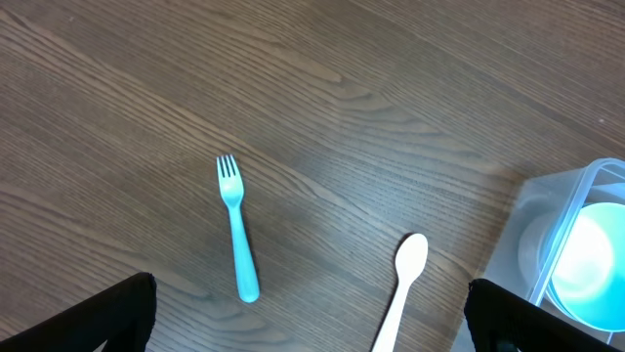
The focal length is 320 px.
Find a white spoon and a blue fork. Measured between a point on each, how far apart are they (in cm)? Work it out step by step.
White spoon: at (411, 255), depth ≈ 34.7 cm
Blue fork: at (230, 182), depth ≈ 34.4 cm
Offset across the image ≈ 21.3 cm
Depth offset = 34.7 - 34.4 = 0.3 cm
Distance = √(offset across the image² + depth offset²) = √(21.3² + 0.3²) = 21.3 cm
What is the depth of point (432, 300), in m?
0.352
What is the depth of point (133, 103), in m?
0.354
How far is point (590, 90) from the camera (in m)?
0.380
